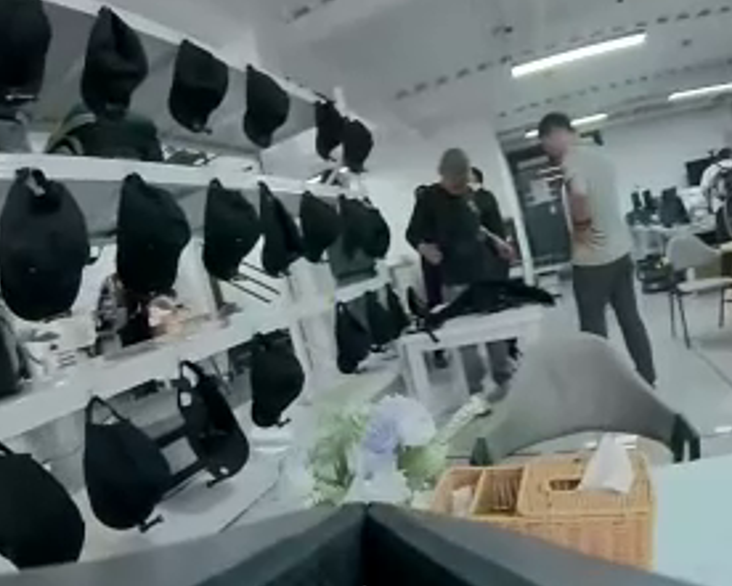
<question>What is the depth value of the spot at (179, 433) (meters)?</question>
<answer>0.982 meters</answer>
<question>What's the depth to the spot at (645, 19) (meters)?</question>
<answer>3.011 meters</answer>
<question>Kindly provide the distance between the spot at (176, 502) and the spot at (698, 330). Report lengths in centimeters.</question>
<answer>358.7 centimeters</answer>
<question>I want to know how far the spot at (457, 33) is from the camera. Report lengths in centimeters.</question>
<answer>311.6 centimeters</answer>
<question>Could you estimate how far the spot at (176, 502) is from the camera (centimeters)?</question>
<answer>86.6 centimeters</answer>
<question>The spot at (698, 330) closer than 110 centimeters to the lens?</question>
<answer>nope</answer>
